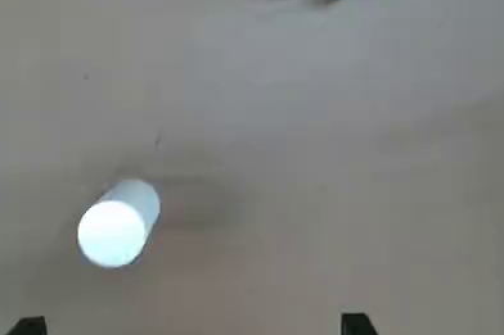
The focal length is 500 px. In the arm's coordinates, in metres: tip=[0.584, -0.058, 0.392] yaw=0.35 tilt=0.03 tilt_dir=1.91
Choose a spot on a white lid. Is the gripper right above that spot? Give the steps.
White lid: at (112, 234)
Where the gripper would land: (220, 163)
Gap right in the image ≈ -0.090 m
Gap up in the image ≈ -0.046 m
Image right, in the arm's axes = (cos(yaw), sin(yaw)) = (cos(0.35), sin(0.35)) = (0.939, 0.343)
Image up, in the arm's axes = (-sin(yaw), cos(yaw)) = (-0.343, 0.939)
Move = gap right · image right + gap up · image up = -0.090 · (0.939, 0.343) + (-0.046) · (-0.343, 0.939) = (-0.069, -0.074) m
New position = tip + move = (0.584, -0.058) + (-0.069, -0.074) = (0.515, -0.132) m
Distance to move = √((-0.069)² + (-0.074)²) = 0.101 m
Lined up (within 0.02 m)? 0.101 ≥ 0.02, so no
